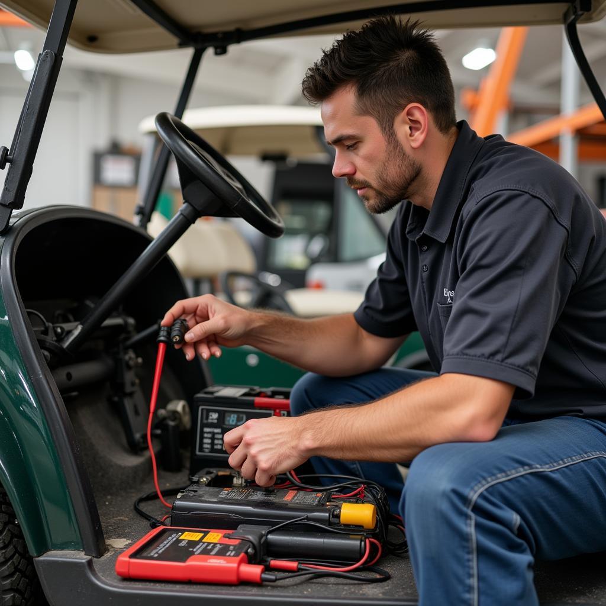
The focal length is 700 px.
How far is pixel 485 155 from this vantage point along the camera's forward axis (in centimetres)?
151

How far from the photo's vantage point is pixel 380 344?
6.43 feet

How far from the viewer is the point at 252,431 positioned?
1.35m

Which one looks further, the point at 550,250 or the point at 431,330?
the point at 431,330

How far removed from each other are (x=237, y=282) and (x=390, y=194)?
16.9ft

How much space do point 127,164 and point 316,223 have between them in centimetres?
702

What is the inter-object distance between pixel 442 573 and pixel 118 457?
3.57 feet

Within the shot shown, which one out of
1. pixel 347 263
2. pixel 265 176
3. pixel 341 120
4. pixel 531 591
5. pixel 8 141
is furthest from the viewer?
pixel 265 176

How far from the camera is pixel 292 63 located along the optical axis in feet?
36.2

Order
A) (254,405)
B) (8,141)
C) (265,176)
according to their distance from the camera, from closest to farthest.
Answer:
(254,405) < (8,141) < (265,176)

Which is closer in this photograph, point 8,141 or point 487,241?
point 487,241

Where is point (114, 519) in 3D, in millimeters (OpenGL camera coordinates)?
(-441, -506, -1635)

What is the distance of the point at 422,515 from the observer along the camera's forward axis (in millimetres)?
1116

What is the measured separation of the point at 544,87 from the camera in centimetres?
1294

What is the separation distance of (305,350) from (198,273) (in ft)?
8.04

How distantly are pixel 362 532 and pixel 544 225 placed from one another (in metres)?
0.69

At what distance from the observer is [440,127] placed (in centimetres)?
155

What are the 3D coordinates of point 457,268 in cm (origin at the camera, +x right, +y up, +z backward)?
(32, 7, -146)

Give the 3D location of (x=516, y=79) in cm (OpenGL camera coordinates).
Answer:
(391, 409, -1276)

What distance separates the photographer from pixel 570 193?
133cm

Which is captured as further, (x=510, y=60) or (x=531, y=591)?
(x=510, y=60)

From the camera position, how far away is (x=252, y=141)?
4.64 metres

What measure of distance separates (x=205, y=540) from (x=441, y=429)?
52cm
